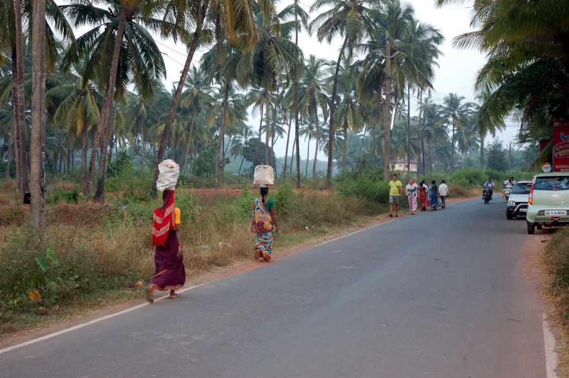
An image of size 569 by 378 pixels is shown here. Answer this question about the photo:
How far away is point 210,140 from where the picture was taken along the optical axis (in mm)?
55031

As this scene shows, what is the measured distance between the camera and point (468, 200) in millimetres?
39906

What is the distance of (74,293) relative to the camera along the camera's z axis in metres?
7.01

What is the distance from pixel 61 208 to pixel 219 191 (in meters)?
17.0

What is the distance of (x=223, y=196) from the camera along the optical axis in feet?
79.9

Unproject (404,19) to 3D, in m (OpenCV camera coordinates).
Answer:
(7.84, -11.01, 32.88)

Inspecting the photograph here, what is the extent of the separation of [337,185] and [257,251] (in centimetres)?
1309

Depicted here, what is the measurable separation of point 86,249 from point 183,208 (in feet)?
14.1

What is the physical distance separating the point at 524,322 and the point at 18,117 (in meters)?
17.1

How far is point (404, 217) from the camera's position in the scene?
2252 centimetres

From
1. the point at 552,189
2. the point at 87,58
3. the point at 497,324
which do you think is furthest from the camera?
the point at 87,58

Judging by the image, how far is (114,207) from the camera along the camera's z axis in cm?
1450

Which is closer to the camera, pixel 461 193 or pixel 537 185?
pixel 537 185

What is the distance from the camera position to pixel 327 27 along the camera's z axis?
106 ft

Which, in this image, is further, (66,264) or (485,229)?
(485,229)

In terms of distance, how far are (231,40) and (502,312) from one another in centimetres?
1322

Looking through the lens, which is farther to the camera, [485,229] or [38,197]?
[485,229]

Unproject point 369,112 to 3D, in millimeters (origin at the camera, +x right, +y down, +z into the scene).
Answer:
(8304, -7440, 49312)

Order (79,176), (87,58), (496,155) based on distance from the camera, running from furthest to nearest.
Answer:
(496,155)
(79,176)
(87,58)

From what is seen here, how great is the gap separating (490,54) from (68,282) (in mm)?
16675

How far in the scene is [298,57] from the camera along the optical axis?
32.9m

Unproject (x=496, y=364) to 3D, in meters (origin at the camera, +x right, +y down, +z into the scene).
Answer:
(1.93, 1.60, 4.60)

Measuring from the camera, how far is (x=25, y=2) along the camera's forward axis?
1812 cm
